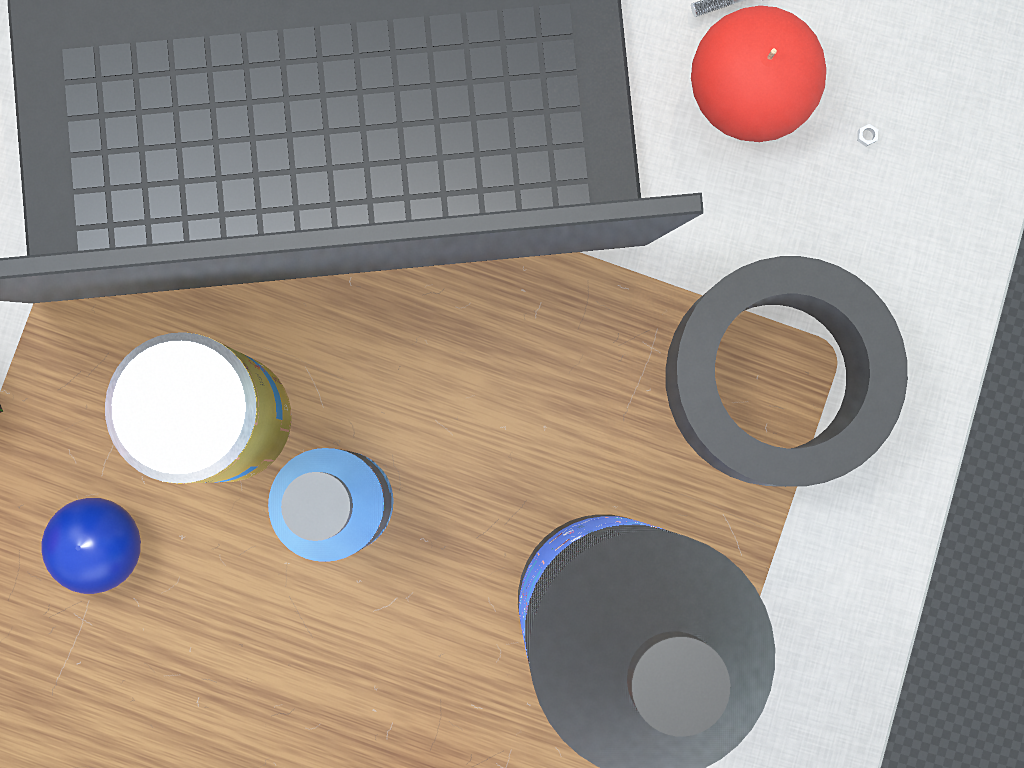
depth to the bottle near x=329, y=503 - 640 mm
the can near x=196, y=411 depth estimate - 638 mm
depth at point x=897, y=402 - 717 mm
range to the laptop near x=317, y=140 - 756 mm
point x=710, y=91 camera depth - 728 mm
